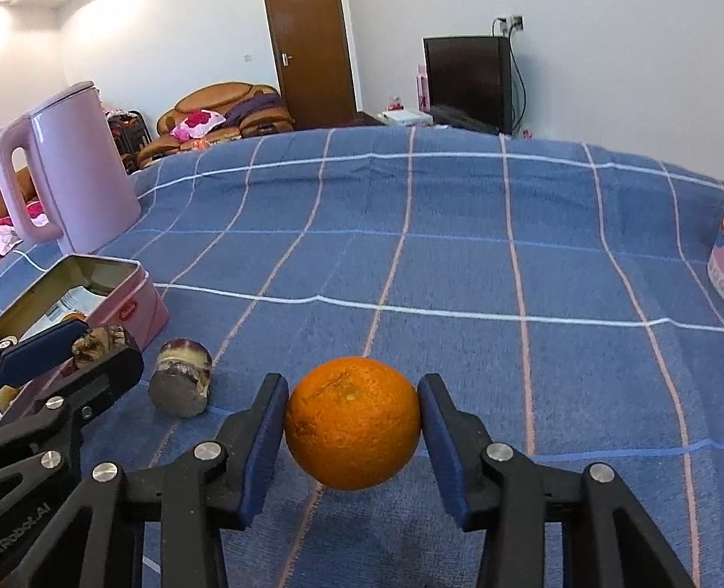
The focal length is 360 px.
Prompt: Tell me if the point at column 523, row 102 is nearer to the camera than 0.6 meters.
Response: no

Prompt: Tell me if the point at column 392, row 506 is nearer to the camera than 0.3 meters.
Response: yes

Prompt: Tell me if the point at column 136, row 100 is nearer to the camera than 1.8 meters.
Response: no

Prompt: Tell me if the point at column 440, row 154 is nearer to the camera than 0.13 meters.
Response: no

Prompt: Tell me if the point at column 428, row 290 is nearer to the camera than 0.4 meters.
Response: yes

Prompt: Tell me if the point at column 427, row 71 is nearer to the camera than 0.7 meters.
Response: no

